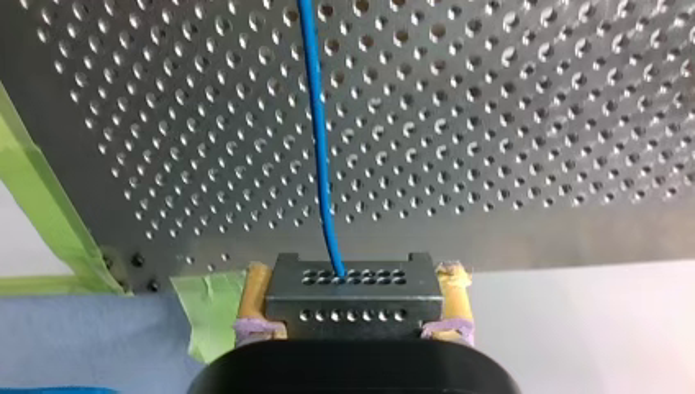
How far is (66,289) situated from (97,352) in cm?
9.1

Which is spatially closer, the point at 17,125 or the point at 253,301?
the point at 253,301

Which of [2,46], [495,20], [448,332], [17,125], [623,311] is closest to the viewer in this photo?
[448,332]

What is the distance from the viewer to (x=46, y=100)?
0.322 meters

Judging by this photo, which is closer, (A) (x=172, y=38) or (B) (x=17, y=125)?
(A) (x=172, y=38)

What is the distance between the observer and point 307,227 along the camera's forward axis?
0.376 m

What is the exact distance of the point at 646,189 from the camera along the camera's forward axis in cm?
33.6

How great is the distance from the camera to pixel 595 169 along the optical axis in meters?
0.329

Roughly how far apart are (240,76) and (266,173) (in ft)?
0.238

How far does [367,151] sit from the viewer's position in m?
0.331

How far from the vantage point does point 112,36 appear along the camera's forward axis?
0.293m

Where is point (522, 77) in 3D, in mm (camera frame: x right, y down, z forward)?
(102, -78, 292)

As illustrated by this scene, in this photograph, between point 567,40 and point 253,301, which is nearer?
point 253,301

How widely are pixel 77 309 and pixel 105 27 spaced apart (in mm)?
299

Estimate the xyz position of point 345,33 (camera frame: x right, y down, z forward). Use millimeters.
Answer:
(-3, -101, 283)

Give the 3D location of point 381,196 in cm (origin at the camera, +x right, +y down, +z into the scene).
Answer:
(2.3, -1.0, 35.3)

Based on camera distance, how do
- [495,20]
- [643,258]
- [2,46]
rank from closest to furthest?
[495,20] < [2,46] < [643,258]

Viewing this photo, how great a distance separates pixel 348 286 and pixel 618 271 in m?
0.345

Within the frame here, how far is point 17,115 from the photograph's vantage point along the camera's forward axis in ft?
1.084

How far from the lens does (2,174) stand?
36.4 cm

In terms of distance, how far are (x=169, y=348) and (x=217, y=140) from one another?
0.270 m

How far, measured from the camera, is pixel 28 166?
1.171 ft

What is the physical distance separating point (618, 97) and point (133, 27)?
289mm
